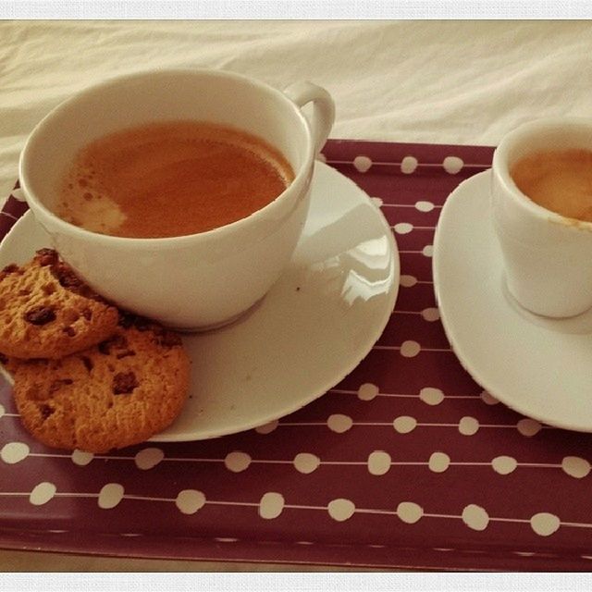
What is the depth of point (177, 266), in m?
0.247
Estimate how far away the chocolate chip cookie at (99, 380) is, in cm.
23.0
